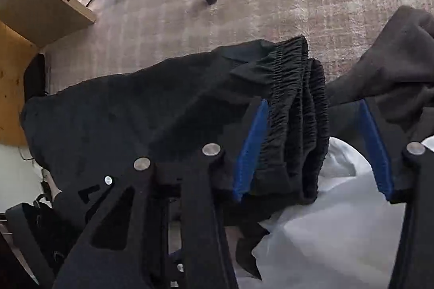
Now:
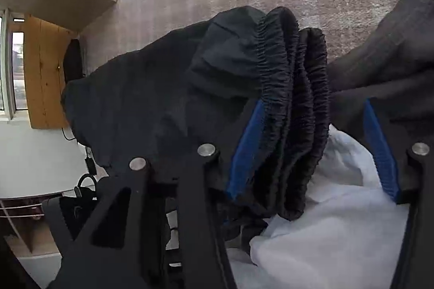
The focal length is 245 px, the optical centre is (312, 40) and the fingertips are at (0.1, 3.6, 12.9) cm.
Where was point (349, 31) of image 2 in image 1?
[335, 63]
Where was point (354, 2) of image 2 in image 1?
[339, 42]
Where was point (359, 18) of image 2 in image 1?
[343, 54]
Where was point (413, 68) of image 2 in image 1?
[388, 86]
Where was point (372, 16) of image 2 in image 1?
[353, 52]
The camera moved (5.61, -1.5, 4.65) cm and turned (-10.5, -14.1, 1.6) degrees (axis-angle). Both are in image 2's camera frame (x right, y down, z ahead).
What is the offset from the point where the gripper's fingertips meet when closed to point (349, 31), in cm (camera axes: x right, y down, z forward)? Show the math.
Match in image 1: (335, 63)
Lens distortion: small
With the camera's turn undone = (335, 63) rotated by (10.5, 14.1, -1.6) degrees = (399, 16)
Disparity in x = 399 − 349 = 50 px
Pixels from centre = 399 − 312 = 87 px
Depth = (focal length × move right − pixels from centre × move ahead) ÷ disparity = (245 × 5.61 − 87 × 4.65) ÷ 50 = (1374.45 − 404.55) ÷ 50 = 969.9 ÷ 50 = 19.4 cm
Right of the camera = (x − centre x) × depth ÷ focal length = (349 − 312) × 19.4 ÷ 245 = 2.9 cm
Down from the camera = (y − centre y) × depth ÷ focal length = (31 − 40) × 19.4 ÷ 245 = -0.7 cm
From the fingertips = (right, down, depth) − fingertips = (2.9, -0.7, 19.4) − (0.1, 3.6, 12.9) = (2.8, -4.3, 6.5) cm
Between the fingers? no
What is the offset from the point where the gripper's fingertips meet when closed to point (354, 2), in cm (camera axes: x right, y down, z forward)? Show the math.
Match in image 1: (339, 42)
Lens distortion: small
With the camera's turn undone = (339, 42) rotated by (10.5, 14.1, -1.6) degrees = (404, -7)
Disparity in x = 404 − 354 = 50 px
Pixels from centre = 404 − 312 = 92 px
Depth = (focal length × move right − pixels from centre × move ahead) ÷ disparity = (245 × 5.61 − 92 × 4.65) ÷ 50 = (1374.45 − 427.8) ÷ 50 = 946.65 ÷ 50 = 18.9 cm
Right of the camera = (x − centre x) × depth ÷ focal length = (354 − 312) × 18.9 ÷ 245 = 3.2 cm
Down from the camera = (y − centre y) × depth ÷ focal length = (2 − 40) × 18.9 ÷ 245 = -2.9 cm
From the fingertips = (right, down, depth) − fingertips = (3.2, -2.9, 18.9) − (0.1, 3.6, 12.9) = (3.1, -6.5, 6.0) cm
Between the fingers? no
